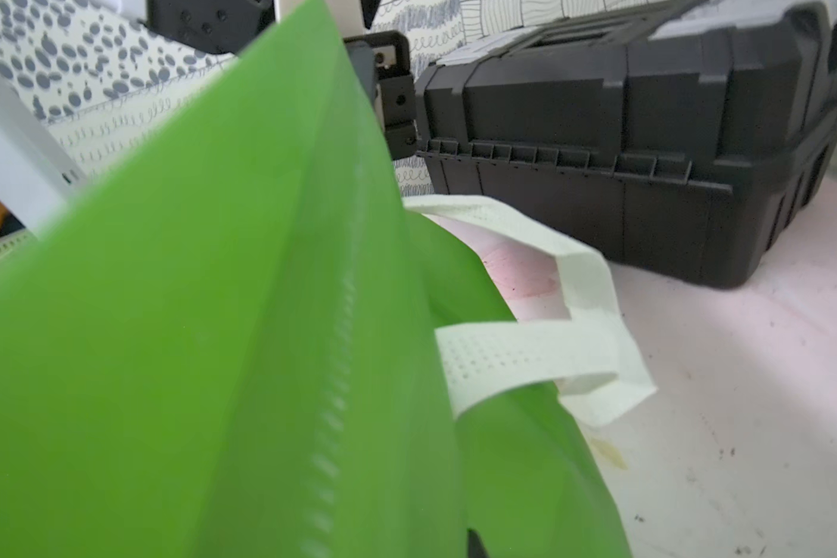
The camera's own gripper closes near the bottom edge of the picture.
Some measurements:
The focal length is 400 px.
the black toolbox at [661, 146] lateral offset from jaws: right 0.182 metres
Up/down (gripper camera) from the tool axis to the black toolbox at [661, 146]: up
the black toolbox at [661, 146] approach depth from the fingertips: 0.274 metres
